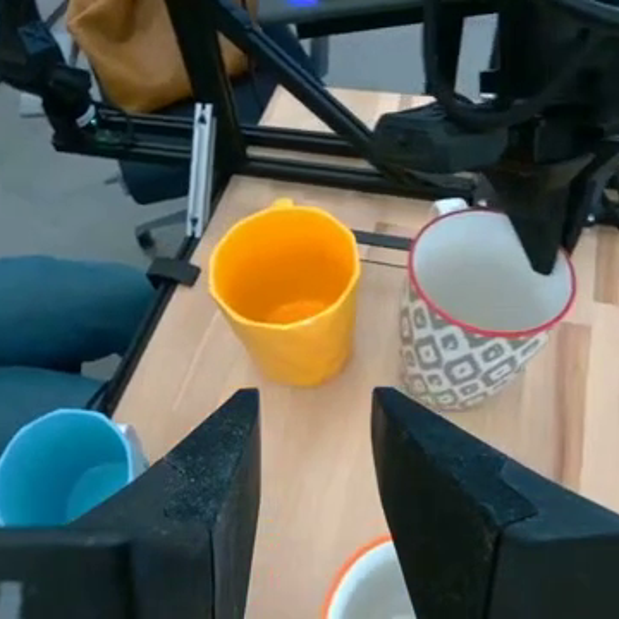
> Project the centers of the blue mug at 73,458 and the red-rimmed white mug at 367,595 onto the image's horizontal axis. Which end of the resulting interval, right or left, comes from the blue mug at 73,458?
Left.
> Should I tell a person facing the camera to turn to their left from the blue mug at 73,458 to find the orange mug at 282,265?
Yes.
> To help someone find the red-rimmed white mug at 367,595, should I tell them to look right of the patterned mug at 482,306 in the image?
No.
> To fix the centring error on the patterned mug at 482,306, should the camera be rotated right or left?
Right.
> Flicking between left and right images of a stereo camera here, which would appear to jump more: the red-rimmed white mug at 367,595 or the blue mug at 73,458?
The red-rimmed white mug.
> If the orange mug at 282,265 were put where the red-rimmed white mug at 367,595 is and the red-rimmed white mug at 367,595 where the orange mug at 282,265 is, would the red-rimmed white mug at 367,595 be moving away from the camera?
Yes.
